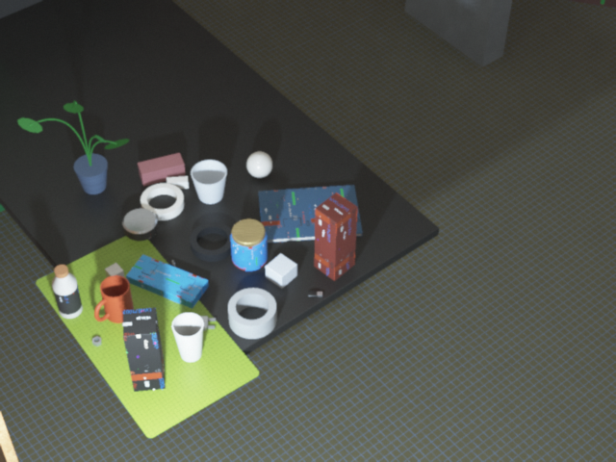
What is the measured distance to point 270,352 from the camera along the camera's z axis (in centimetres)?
341.1

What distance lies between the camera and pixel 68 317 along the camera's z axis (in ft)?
8.53

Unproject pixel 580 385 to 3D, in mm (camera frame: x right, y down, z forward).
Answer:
(808, 457, 3335)

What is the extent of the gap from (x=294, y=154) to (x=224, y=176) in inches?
9.84

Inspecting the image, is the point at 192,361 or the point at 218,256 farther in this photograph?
the point at 218,256

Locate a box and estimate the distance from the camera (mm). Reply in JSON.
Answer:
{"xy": [335, 236], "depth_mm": 2567}

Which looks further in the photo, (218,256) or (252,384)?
(252,384)

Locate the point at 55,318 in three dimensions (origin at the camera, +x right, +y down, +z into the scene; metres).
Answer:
(-0.784, 0.270, 3.496)

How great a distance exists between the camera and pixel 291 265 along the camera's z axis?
2.66 metres

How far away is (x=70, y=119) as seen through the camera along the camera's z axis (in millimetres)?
3062

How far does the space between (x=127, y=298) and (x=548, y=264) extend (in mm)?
1617

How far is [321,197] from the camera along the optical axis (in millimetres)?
2853

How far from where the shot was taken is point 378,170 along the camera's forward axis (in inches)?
154.92

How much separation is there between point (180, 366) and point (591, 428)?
1340 mm

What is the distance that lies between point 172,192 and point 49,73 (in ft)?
2.03

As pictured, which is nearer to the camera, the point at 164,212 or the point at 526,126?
the point at 164,212

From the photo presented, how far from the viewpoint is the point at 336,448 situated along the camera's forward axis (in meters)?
3.19

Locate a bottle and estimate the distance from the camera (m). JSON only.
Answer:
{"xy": [66, 293], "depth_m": 2.538}

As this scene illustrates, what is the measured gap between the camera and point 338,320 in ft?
11.46
